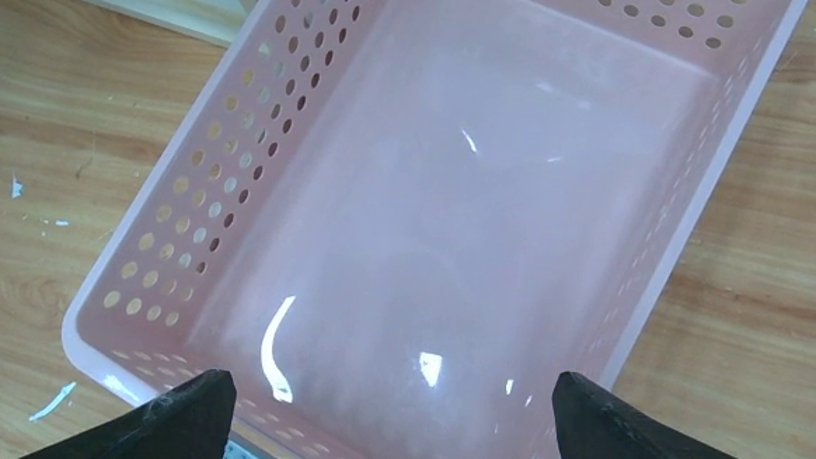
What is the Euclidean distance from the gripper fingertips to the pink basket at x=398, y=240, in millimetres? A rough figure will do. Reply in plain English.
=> The pink basket lies roughly 185 mm from the fingertips.
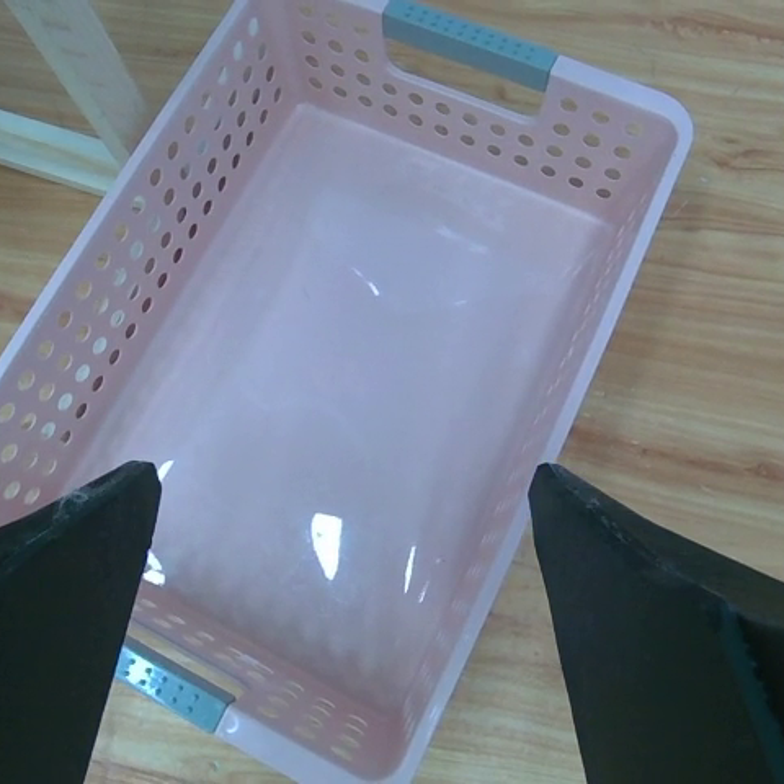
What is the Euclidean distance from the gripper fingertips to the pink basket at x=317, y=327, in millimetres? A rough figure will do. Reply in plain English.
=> The pink basket lies roughly 216 mm from the fingertips.
